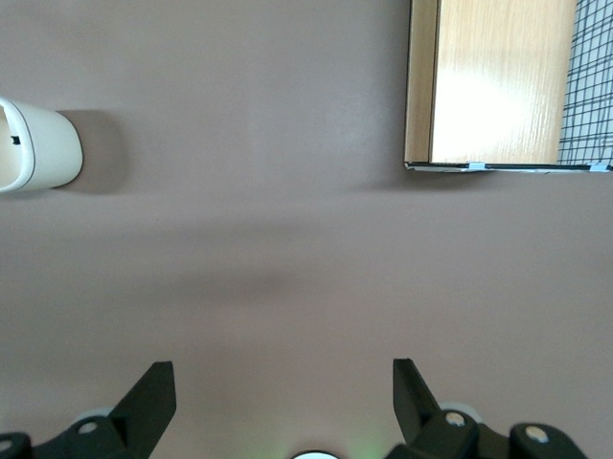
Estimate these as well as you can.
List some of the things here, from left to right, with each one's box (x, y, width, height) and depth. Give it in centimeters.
white cup: [0, 97, 82, 96], 51.1 cm
wooden box: [405, 0, 172, 167], 43.4 cm

